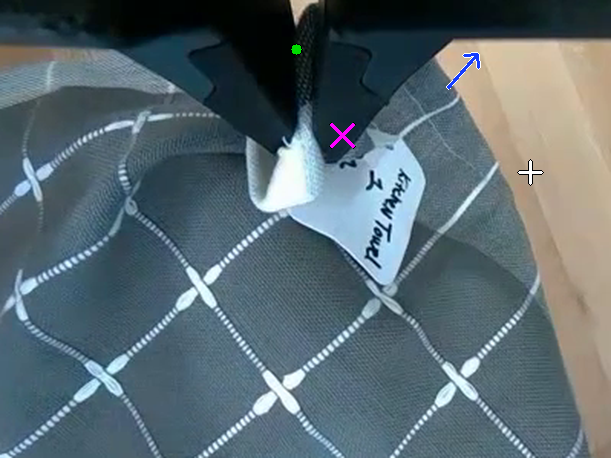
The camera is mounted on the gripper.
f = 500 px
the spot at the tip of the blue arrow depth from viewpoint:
22.1 cm
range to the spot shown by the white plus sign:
21.9 cm
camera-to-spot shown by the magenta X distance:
8.7 cm
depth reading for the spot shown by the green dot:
9.0 cm
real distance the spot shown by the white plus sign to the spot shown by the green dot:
16.7 cm
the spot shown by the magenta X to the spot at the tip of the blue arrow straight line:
16.6 cm
